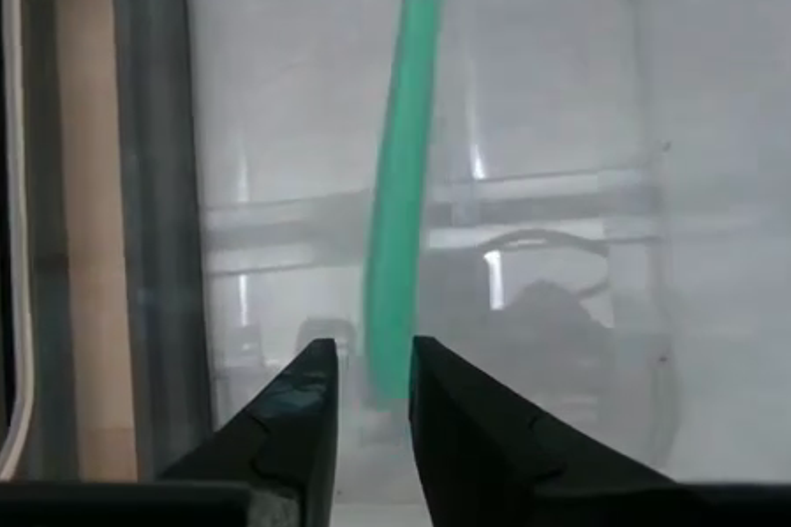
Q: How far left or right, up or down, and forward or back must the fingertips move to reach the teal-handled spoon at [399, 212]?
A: Right 2 cm, up 1 cm, forward 9 cm
